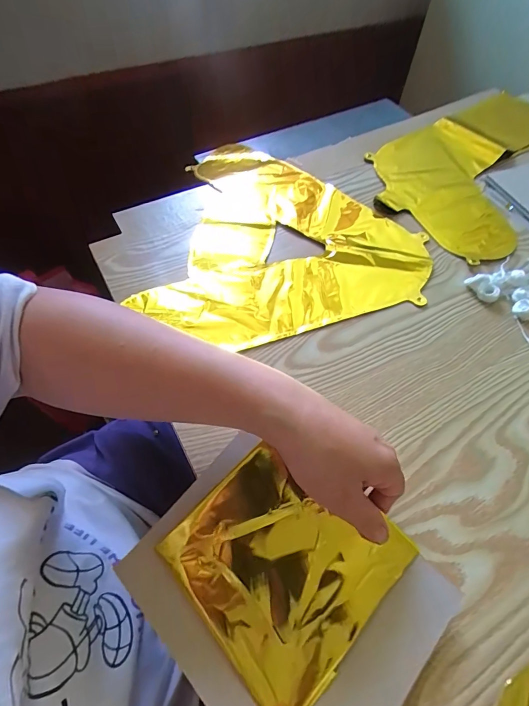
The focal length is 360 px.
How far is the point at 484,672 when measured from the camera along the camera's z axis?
0.243 meters

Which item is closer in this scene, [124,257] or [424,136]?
[124,257]

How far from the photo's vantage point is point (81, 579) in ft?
0.931

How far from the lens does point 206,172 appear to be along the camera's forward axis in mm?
544

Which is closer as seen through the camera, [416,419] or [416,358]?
[416,419]

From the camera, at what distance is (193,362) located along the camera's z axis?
0.766ft

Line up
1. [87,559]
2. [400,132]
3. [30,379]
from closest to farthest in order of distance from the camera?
[30,379], [87,559], [400,132]

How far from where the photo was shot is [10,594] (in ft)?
0.611

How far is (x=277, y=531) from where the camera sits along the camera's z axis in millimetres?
265

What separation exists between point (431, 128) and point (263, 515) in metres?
0.675

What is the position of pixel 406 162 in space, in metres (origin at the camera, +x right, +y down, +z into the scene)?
(0.223, -0.300, 0.568)

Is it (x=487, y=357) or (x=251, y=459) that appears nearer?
(x=251, y=459)

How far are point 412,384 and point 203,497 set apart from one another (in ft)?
0.735

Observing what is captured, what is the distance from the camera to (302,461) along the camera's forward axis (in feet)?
0.730

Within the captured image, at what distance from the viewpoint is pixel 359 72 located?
126.8 cm

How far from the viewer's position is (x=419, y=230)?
482 millimetres

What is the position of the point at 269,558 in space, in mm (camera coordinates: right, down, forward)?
(4, 148, 260)

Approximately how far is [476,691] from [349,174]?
583 millimetres

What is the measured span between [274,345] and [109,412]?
17.5cm

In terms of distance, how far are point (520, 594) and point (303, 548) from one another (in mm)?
167

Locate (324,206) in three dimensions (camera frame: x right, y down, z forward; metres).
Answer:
(0.084, -0.205, 0.502)

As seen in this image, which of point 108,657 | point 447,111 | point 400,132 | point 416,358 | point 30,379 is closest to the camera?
point 30,379

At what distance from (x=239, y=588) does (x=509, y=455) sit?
0.258 m
